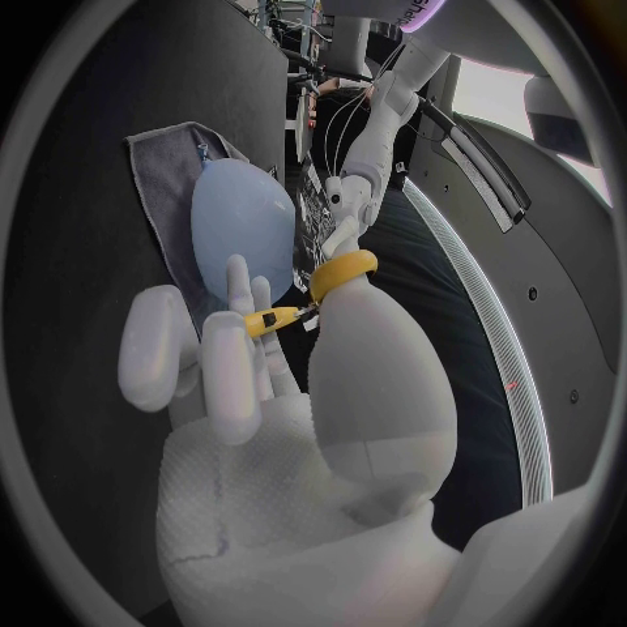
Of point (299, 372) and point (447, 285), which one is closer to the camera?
point (299, 372)

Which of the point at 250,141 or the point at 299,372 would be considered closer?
the point at 250,141

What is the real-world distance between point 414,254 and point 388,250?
0.290 m

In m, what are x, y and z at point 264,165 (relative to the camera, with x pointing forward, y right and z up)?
(0.484, -0.142, 0.383)

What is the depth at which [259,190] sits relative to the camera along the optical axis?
189 millimetres

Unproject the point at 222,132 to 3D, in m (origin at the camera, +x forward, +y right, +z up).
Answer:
(0.238, -0.159, 0.269)

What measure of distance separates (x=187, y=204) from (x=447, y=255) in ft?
6.786

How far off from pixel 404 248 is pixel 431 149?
1.505m

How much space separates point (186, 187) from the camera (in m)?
0.191

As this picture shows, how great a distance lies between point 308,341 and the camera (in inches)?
32.46

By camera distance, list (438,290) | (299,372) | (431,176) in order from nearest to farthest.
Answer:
(299,372), (438,290), (431,176)

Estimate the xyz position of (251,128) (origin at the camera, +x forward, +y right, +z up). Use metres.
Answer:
(0.336, -0.143, 0.371)

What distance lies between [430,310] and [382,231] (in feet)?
2.523

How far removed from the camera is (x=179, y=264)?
209mm

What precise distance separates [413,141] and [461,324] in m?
2.430

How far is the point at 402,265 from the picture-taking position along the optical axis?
1.271 meters

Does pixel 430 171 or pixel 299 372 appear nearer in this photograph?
pixel 299 372

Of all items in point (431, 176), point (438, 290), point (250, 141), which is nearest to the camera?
point (250, 141)

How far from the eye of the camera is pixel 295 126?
1.202m

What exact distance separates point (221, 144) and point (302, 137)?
148.0 cm

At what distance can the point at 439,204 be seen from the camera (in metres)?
1.571

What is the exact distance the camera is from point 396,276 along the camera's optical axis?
1.191m

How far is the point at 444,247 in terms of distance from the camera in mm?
1491
